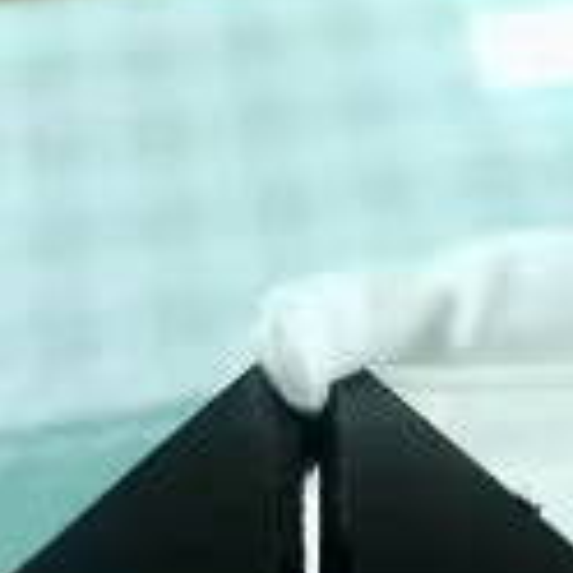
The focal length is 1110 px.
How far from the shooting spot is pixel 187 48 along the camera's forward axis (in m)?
0.837

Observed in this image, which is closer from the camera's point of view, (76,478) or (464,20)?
(76,478)

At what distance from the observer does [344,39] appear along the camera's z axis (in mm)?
841

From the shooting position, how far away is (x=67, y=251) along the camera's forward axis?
0.760 meters

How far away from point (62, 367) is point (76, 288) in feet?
0.186

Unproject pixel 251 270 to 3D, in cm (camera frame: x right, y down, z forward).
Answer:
(-2.3, -1.1, 75.3)

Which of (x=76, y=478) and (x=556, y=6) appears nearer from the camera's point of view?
(x=76, y=478)

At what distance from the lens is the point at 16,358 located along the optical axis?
0.724 metres

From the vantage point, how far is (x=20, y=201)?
0.778 m

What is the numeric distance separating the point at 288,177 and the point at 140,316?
0.146 m

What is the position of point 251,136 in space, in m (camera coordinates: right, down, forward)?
(-0.025, -0.109, 0.802)

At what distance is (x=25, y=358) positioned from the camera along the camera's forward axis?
724 mm

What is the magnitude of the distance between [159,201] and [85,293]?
85 millimetres

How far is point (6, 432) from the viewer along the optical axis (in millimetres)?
703

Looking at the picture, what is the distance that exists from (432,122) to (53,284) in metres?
0.294

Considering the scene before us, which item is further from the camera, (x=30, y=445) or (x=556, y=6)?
(x=556, y=6)

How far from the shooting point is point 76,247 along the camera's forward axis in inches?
30.00

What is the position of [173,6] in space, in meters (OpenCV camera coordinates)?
(-0.088, -0.217, 0.853)

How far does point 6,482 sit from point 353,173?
31.1cm

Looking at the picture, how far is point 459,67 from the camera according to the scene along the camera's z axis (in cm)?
83.0

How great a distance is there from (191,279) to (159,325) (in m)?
0.039
